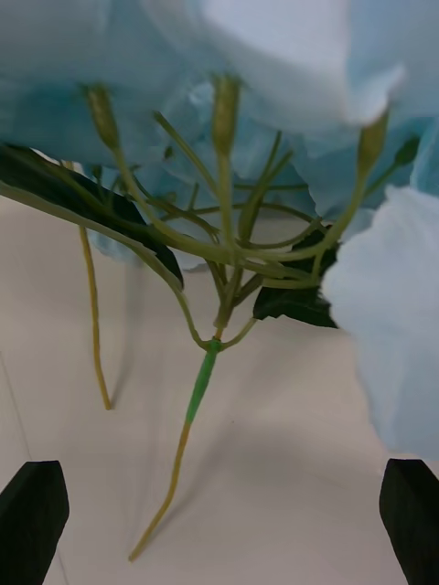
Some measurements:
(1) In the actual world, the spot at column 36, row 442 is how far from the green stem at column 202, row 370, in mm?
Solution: 121
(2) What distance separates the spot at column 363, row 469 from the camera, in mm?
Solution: 163
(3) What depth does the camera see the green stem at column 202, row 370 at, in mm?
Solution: 169
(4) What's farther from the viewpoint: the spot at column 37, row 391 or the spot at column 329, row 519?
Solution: spot at column 37, row 391
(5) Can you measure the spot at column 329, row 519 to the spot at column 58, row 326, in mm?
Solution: 167
